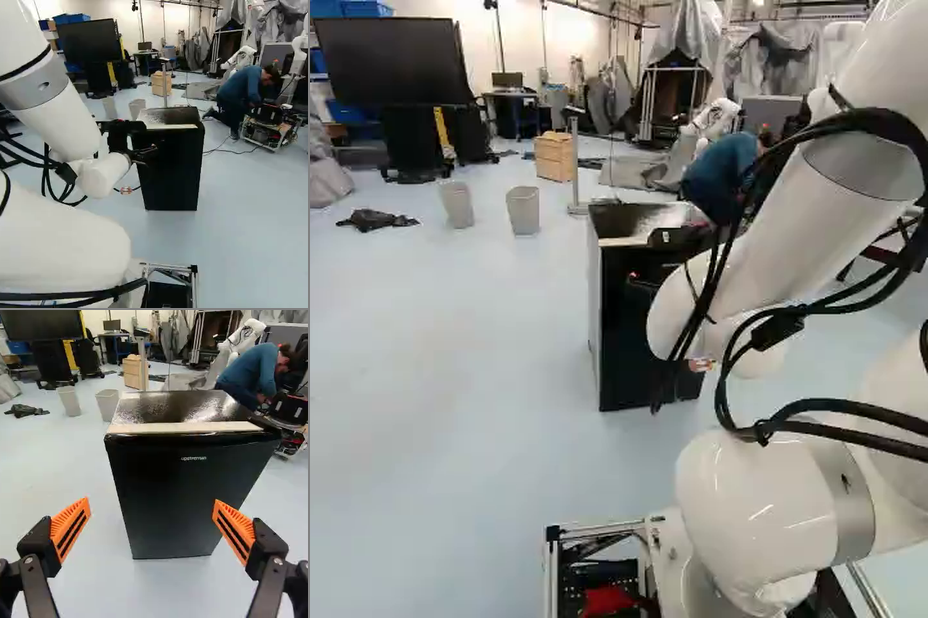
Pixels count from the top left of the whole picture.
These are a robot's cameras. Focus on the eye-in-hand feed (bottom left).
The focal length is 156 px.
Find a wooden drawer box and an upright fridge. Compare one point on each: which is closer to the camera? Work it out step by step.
Wooden drawer box: pixel (135, 373), depth: about 326.0 cm
Upright fridge: pixel (189, 494), depth: about 52.5 cm
Depths: 52.5 < 326.0
Answer: upright fridge
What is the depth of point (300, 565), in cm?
10.0
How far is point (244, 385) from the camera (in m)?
1.593
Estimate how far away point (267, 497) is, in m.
1.217
